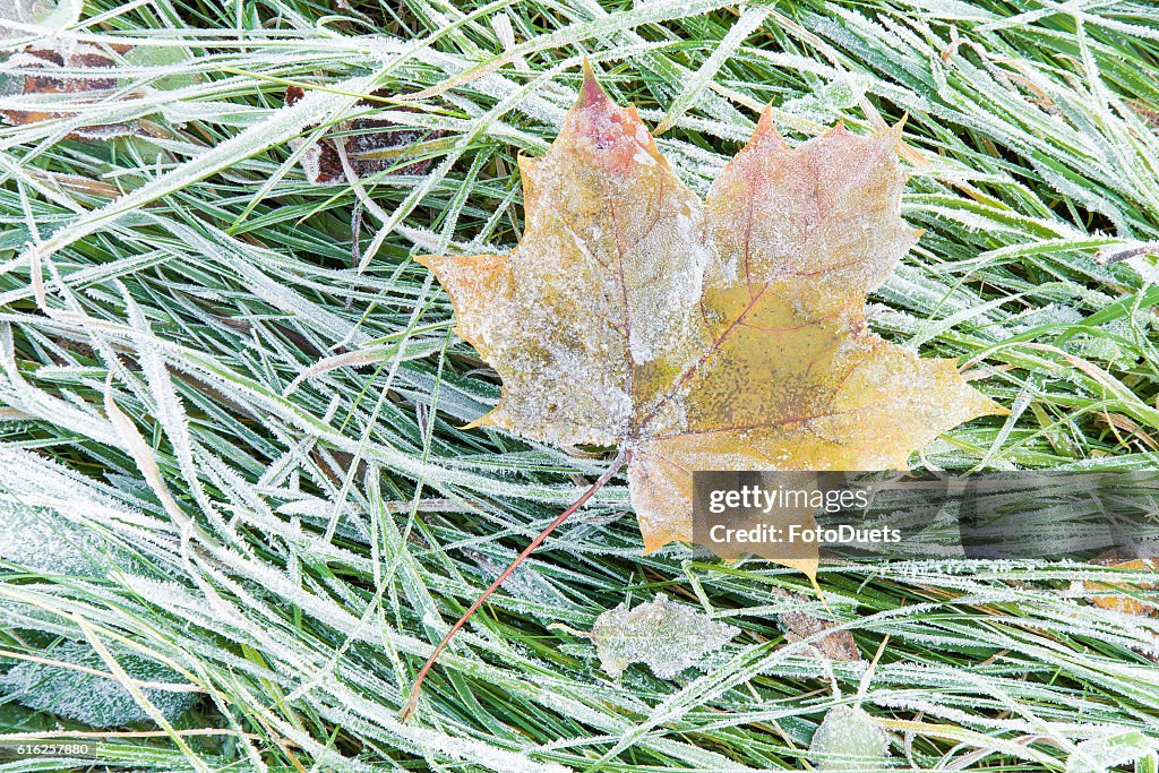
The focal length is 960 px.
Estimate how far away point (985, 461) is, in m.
0.228
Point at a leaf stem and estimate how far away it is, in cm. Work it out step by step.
Pixel: (507, 573)
Endpoints: (400, 714), (625, 449)
Size in the image = sqrt((625 - 400)^2 + (714 - 449)^2) = 348 px
Actual size: about 7.6 cm
Distance from the camera = focal length * actual size / size in the image = 960 * 7.6 / 348 = 21.0 cm
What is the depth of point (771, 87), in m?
0.241
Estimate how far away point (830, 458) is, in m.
0.202
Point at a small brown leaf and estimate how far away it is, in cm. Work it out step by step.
Pixel: (359, 146)
Endpoints: (290, 142), (440, 136)
Size in the image = sqrt((440 - 290)^2 + (142 - 136)^2) = 150 px
Actual size: about 3.8 cm
Distance from the camera = focal length * actual size / size in the image = 960 * 3.8 / 150 = 24.3 cm
